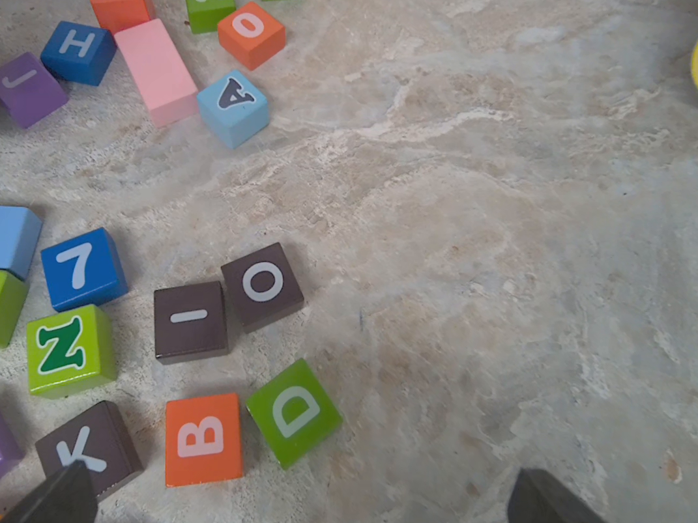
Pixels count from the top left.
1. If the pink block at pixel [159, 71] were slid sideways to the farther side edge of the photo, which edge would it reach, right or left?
right
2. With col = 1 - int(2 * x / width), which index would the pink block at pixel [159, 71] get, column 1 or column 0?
column 1
